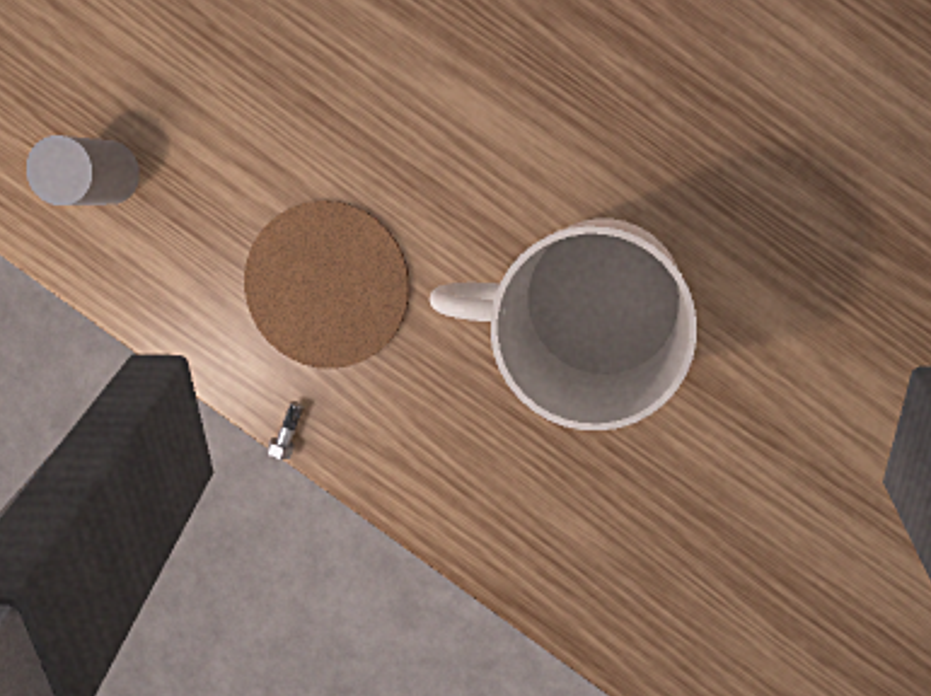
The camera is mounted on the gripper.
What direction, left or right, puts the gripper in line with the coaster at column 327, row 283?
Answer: left
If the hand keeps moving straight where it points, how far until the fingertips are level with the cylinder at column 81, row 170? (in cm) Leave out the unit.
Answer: 30.7
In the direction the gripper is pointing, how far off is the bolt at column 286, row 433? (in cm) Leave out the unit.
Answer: 27.1
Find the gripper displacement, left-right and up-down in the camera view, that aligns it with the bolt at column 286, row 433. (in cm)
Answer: left 15.2; down 22.3
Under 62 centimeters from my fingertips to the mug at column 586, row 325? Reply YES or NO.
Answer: YES
